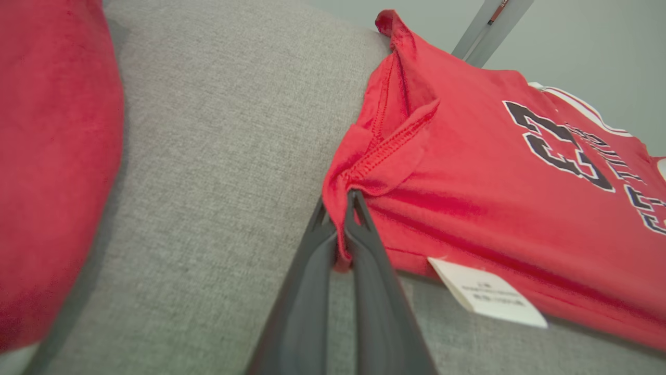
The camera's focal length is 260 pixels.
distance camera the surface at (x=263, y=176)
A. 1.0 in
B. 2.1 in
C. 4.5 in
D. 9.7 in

C

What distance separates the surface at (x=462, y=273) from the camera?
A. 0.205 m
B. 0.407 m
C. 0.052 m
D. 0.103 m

D

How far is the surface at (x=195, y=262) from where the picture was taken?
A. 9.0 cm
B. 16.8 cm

A

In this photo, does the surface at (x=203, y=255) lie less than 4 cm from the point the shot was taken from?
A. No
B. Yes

A

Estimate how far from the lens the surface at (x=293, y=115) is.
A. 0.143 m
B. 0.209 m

A

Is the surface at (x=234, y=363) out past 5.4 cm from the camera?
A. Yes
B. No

A

